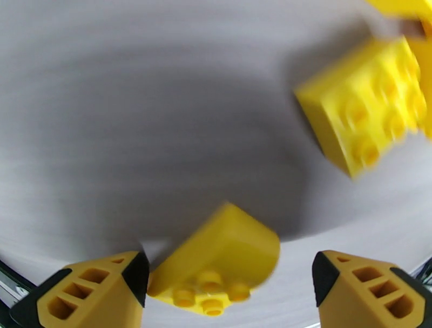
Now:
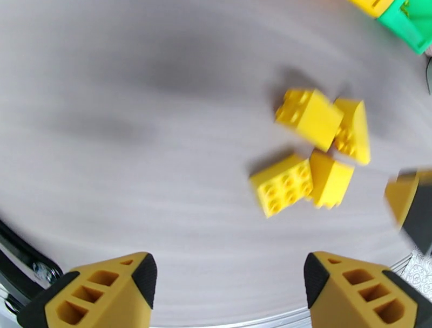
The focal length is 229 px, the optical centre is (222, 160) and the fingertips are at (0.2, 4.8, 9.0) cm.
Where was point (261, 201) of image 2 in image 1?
[337, 137]
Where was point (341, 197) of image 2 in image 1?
out of view
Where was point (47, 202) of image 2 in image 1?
out of view
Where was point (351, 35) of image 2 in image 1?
out of view
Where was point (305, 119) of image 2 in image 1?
out of view
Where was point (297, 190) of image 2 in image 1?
[401, 111]
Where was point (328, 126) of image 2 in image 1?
out of view
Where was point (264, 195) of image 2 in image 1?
[340, 124]
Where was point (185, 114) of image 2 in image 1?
out of view
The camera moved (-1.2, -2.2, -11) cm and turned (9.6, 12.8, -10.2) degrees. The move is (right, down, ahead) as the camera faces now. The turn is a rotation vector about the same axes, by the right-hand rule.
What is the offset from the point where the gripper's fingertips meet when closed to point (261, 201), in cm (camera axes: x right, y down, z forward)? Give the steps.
In image 1: (337, 137)
Lens distortion: too large to triangulate
Depth ≈ 17.9 cm
Right of the camera = (x − centre x) × depth ÷ focal length = (261 − 222) × 17.9 ÷ 229 = 3.0 cm
Down from the camera = (y − centre y) × depth ÷ focal length = (201 − 160) × 17.9 ÷ 229 = 3.2 cm
From the fingertips = (right, down, depth) − fingertips = (3.0, 3.2, 17.9) − (0.2, 4.8, 9.0) = (2.8, -1.6, 8.9) cm
Is that point where the fingertips would close? no
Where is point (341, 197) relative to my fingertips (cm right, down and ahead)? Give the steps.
In image 1: out of view, so can't triangulate
Depth ≈ 18.9 cm
Right of the camera ≈ 11.1 cm
Down from the camera ≈ 3.5 cm
From the fingertips = (right, down, depth) − fingertips = (11.1, 3.5, 18.9) − (0.2, 4.8, 9.0) = (10.9, -1.3, 9.9) cm
Is that point where the fingertips would close? no
